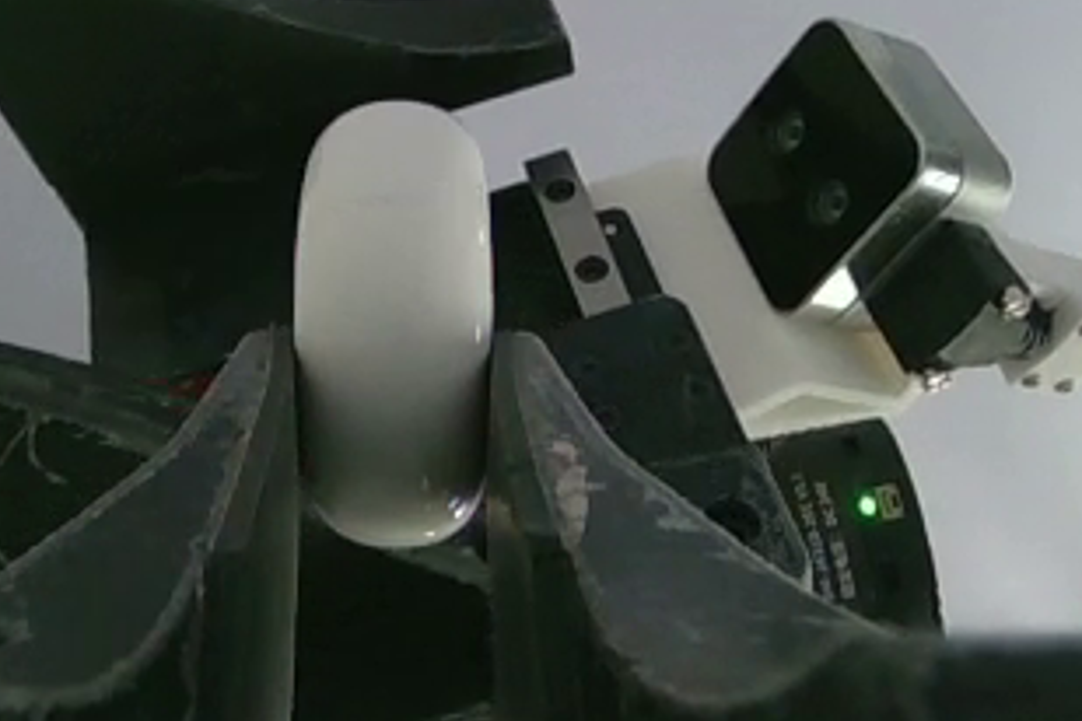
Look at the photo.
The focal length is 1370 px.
The distance between the lens and the round white case @ (393, 306) is 133 millimeters.
The span of the round white case @ (393, 306) from edge to edge is 20 millimeters.
From one end to the other, the round white case @ (393, 306) is roughly 47 millimeters.
